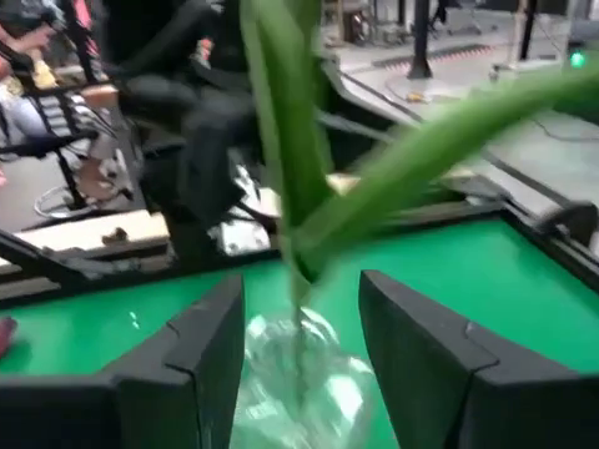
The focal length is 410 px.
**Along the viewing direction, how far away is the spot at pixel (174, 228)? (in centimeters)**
43.2 cm

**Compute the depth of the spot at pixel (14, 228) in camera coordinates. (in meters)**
2.305 m

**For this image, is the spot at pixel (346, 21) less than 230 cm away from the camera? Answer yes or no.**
No

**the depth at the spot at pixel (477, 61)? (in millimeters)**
4125 mm

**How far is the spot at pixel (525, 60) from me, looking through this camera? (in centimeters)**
361.1 cm

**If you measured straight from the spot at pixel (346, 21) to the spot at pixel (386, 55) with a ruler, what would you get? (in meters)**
0.871 m

